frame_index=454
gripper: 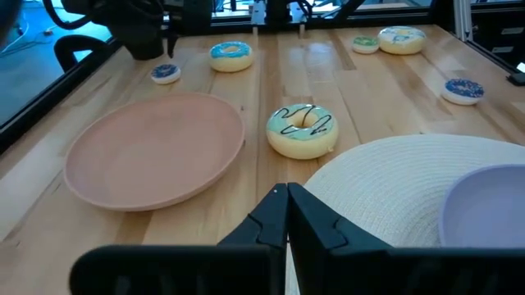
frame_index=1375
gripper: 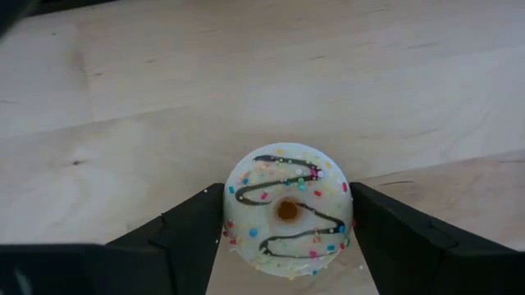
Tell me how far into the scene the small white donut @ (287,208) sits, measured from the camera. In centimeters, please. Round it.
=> 9
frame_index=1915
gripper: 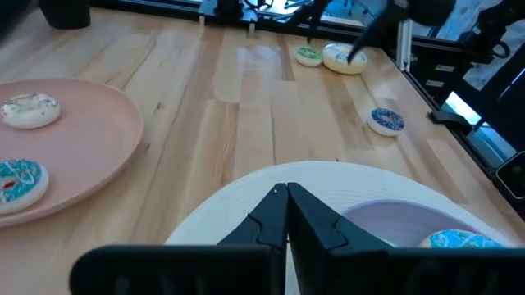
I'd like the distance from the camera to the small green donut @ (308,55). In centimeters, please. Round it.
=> 50
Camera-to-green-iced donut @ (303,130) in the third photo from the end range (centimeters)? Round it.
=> 29
